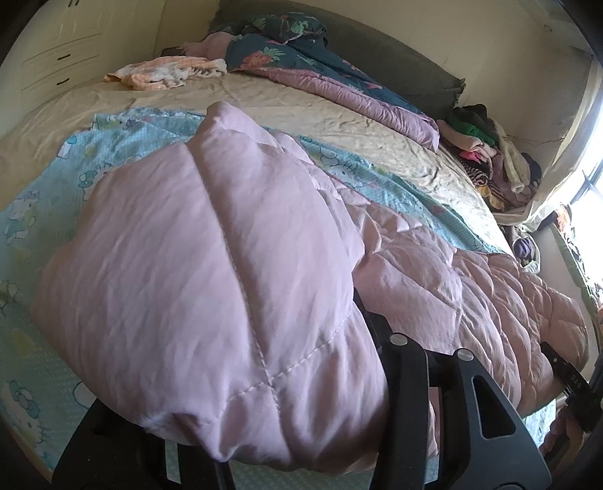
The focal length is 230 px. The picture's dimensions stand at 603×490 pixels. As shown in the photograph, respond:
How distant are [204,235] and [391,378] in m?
0.07

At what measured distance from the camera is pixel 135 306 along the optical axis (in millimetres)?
52

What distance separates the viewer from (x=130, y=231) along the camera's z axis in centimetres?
6.2

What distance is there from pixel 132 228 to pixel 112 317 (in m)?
0.03

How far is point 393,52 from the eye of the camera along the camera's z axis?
1.28 metres

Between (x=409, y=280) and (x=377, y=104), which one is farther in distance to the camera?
(x=377, y=104)

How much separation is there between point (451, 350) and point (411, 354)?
7.1 centimetres

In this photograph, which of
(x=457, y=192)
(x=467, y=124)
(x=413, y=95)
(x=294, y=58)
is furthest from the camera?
(x=413, y=95)

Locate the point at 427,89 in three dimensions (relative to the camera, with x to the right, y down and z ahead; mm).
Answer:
(1027, -1226, 1391)

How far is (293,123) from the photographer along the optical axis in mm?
581

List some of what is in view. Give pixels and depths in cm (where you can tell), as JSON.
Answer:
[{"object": "sheet", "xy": [34, 210]}, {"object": "dark floral duvet", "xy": [301, 63], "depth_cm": 87.8}, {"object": "pink quilted padded garment", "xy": [211, 264], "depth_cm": 6.7}, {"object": "beige bed", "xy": [263, 101], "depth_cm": 65.3}]

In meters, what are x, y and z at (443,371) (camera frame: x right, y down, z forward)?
(0.050, 0.047, 0.061)

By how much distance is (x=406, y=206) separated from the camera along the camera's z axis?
471mm

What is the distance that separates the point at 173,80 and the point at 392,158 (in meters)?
0.81

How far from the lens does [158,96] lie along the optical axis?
1.621 ft

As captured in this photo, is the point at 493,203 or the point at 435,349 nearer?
the point at 435,349

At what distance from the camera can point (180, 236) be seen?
6.6 centimetres

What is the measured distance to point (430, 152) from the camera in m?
1.01
